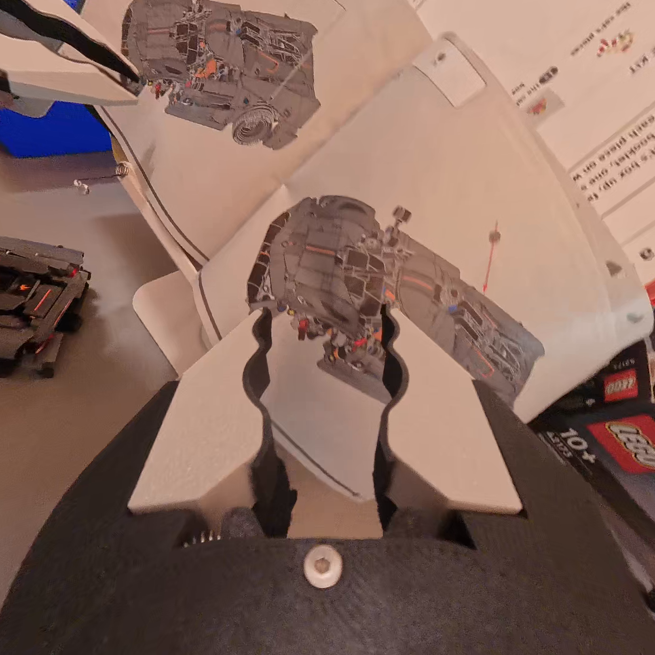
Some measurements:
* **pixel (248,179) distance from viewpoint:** 8.3 inches
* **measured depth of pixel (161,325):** 15.2 inches
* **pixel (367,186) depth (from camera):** 7.1 inches
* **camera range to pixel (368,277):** 6.9 inches
